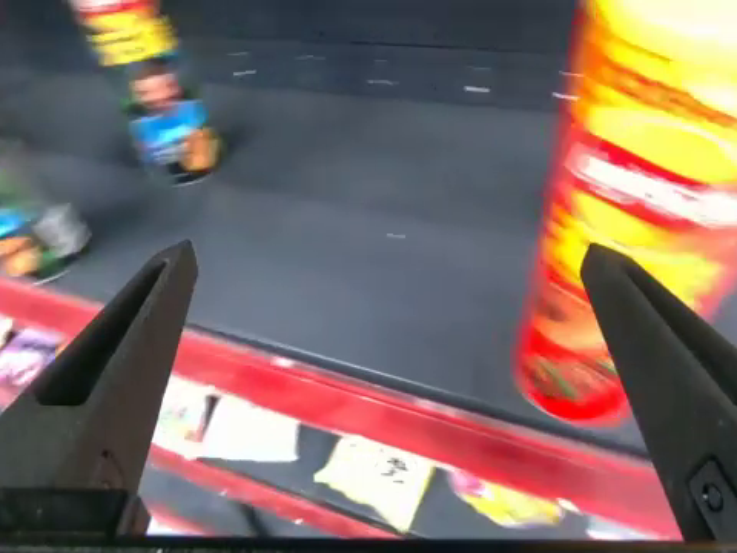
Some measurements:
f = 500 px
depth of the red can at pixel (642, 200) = 0.15 m.
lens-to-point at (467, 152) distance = 0.42 m.
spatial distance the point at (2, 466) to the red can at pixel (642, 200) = 0.16 m.
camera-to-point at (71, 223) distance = 0.38 m.
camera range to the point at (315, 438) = 0.69 m.
